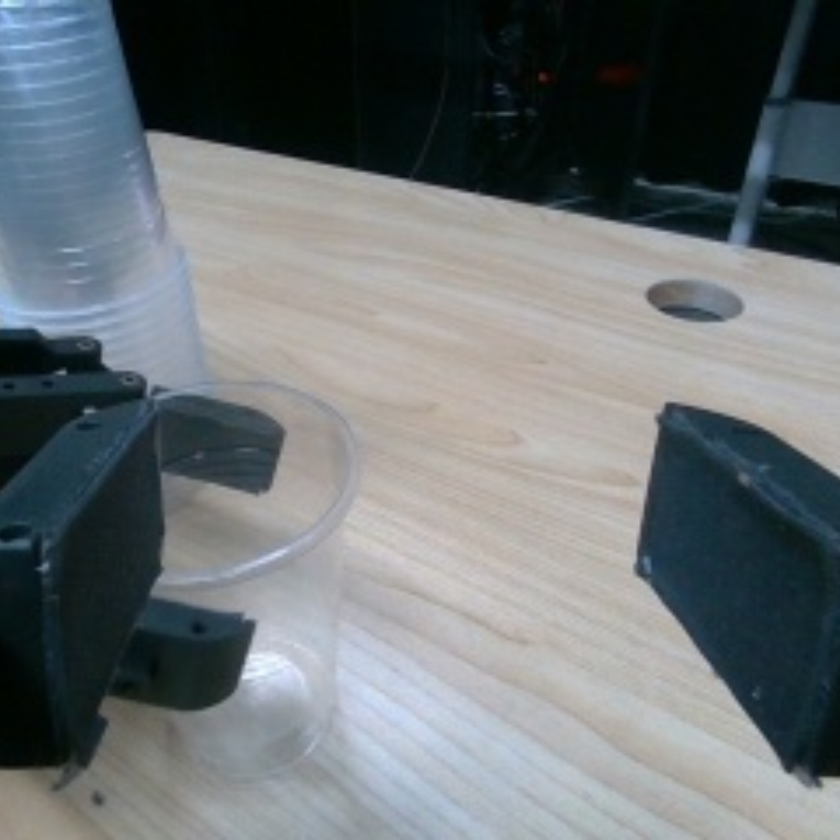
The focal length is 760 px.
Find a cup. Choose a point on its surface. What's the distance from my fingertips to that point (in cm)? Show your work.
Where the fingertips would meet: pixel (388, 463), depth ~ 11.2 cm
Cup: pixel (274, 579), depth ~ 16.7 cm
Ahead = object depth - fingertip depth = 16.7 - 11.2 = 5.5 cm
Right of the fingertips ~ -2.0 cm
Down from the fingertips ~ 2.9 cm
Total distance = sqrt(ahead**2 + right**2 + down**2) = sqrt(5.5**2 + (-2.0)**2 + 2.9**2) = 6.5 cm
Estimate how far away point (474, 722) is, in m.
0.221
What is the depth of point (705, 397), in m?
0.344
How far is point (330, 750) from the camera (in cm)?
21.7
